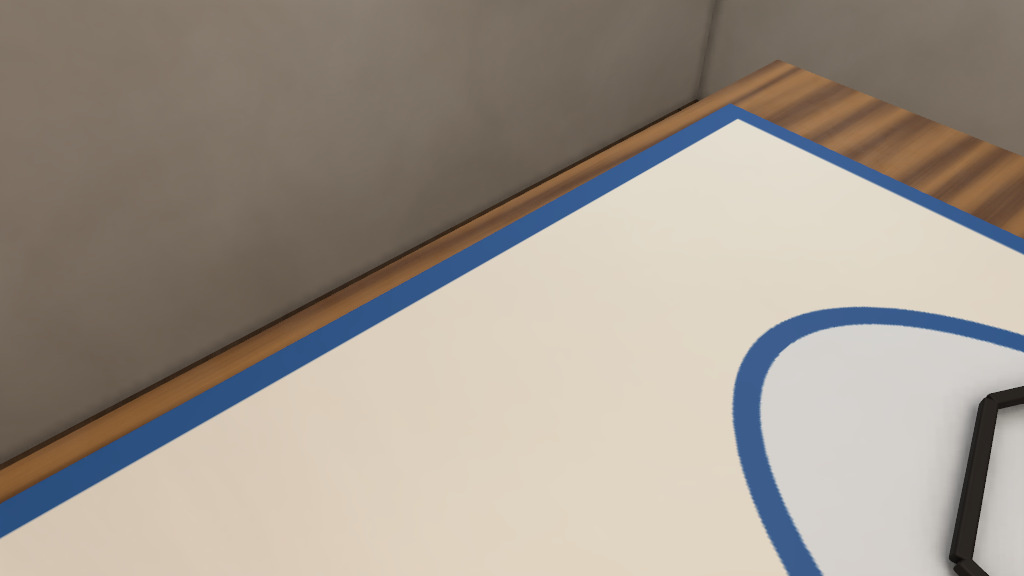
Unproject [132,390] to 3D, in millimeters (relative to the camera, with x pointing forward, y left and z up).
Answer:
(1489, 879, -237)

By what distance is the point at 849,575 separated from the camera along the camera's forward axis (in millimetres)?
393

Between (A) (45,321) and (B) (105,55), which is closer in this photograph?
(B) (105,55)

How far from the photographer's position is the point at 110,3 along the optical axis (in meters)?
1.056

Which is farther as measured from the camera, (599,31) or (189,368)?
(599,31)

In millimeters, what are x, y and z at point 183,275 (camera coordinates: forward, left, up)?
(1411, 721, 27)

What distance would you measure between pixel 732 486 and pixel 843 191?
373 millimetres

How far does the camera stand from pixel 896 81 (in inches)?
69.98

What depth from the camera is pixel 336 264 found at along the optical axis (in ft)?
5.503

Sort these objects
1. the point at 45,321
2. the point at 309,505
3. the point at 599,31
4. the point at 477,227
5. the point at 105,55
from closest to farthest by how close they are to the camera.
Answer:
the point at 309,505 → the point at 477,227 → the point at 105,55 → the point at 45,321 → the point at 599,31

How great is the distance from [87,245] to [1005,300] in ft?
4.681

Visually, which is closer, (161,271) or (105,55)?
(105,55)

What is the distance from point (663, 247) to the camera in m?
0.606

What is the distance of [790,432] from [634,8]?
1689mm

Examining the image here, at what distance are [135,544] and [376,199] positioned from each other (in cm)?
128.9

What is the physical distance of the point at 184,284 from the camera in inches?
56.11

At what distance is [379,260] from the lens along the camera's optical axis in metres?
1.769

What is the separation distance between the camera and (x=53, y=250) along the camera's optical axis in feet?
3.967

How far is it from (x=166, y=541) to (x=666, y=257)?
453 millimetres

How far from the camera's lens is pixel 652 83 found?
2.129m

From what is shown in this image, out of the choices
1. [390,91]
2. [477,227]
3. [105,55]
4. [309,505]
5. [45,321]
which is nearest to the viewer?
[309,505]

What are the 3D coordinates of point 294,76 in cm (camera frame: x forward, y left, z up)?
(132.5, 44.8, 43.6)

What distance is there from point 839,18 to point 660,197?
154.5 cm
